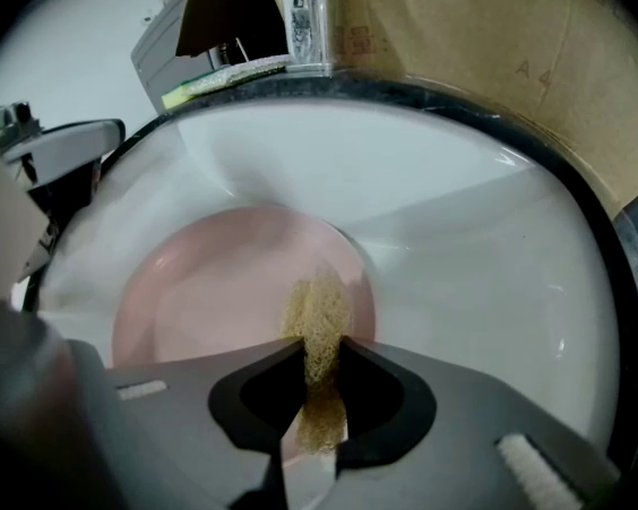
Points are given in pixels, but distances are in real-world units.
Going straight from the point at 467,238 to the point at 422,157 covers 7 centimeters.
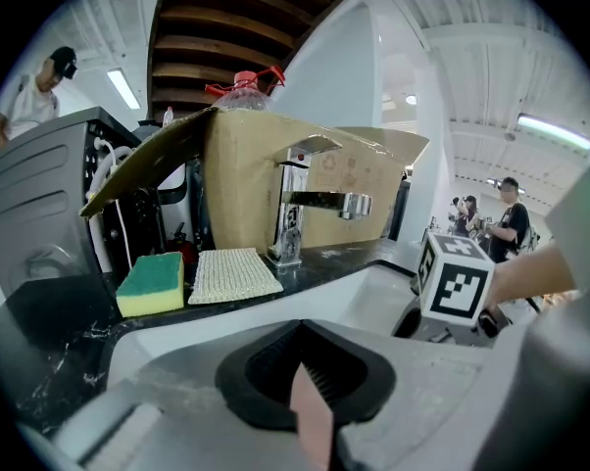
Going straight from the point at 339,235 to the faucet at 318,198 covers 25 centimeters.
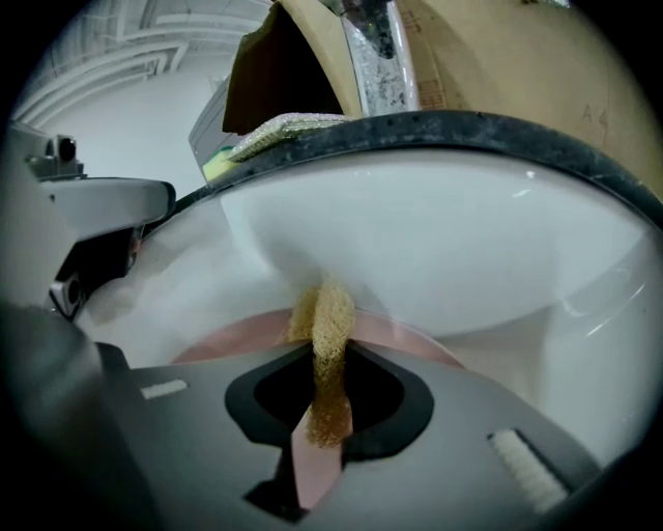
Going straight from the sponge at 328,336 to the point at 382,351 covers 3 centimeters.
